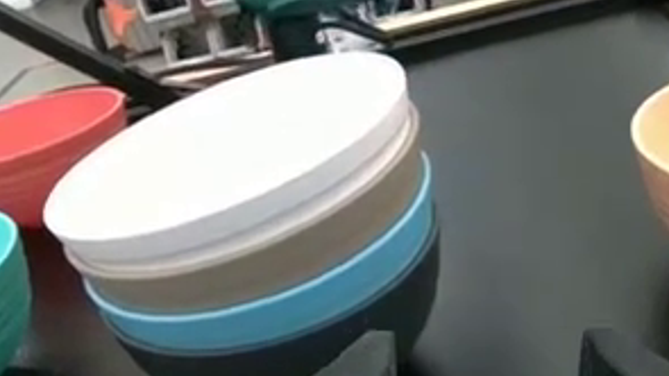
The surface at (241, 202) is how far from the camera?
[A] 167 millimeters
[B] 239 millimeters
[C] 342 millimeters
[B] 239 millimeters
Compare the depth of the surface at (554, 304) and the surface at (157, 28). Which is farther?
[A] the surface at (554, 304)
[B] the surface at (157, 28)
[B] the surface at (157, 28)
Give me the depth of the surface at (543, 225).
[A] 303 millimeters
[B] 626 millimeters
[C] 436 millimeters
[C] 436 millimeters
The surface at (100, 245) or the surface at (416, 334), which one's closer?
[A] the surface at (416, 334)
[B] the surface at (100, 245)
[B] the surface at (100, 245)
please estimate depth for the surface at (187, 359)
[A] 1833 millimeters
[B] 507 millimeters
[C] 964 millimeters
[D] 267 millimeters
[D] 267 millimeters
